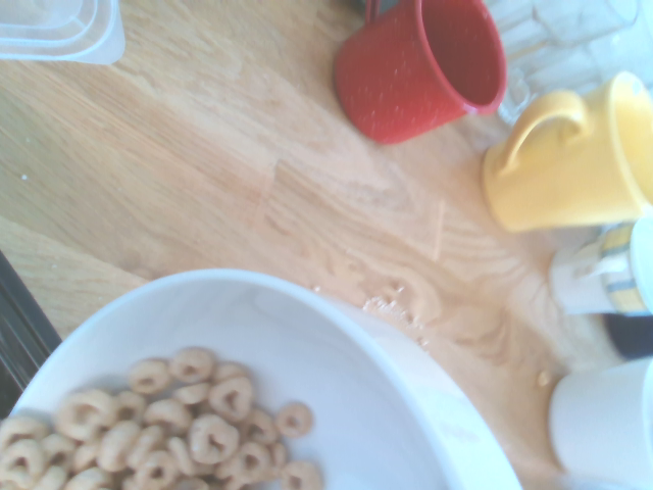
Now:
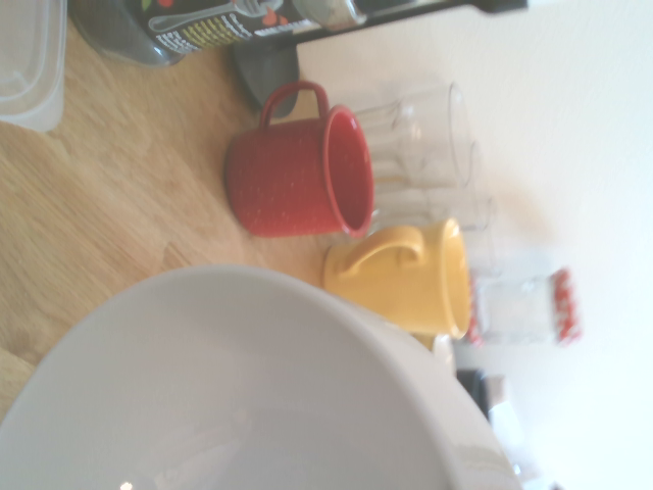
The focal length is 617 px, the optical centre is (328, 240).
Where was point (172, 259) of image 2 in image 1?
[285, 176]
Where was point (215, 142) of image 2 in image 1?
[318, 54]
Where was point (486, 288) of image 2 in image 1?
out of view
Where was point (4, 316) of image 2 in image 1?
[114, 239]
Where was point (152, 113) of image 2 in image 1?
[237, 36]
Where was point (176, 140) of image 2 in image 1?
[270, 58]
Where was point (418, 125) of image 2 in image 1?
out of view
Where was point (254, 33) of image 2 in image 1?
out of view
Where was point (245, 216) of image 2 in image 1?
[361, 123]
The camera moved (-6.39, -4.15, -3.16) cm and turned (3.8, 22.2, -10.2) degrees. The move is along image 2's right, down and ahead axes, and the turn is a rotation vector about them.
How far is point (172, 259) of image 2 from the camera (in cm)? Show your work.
Match in image 1: (285, 176)
Lens distortion: small
With the camera's turn undone = (285, 176) rotated by (-3.8, -22.2, 10.2) degrees = (37, 183)
Shift in x = 37 - 172 = -135 px
Pixels from centre = 37 - 328 = -291 px
Depth = (focal length · move right - pixels from centre · move ahead) / shift = (617 · (-6.39) - (-291) · (-3.16)) / (-135) = (-3942.63 - 919.56) / (-135) = -4862.19 / (-135) = 36.0 cm
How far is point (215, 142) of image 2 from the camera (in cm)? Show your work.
Match in image 1: (318, 54)
Lens distortion: small
With the camera's turn undone = (318, 54) rotated by (-3.8, -22.2, 10.2) degrees = (101, 65)
Shift in x = 101 - 215 = -114 px
Pixels from centre = 101 - 328 = -227 px
Depth = (focal length · move right - pixels from centre · move ahead) / shift = (617 · (-6.39) - (-227) · (-3.16)) / (-114) = (-3942.63 - 717.32) / (-114) = -4659.95 / (-114) = 40.9 cm
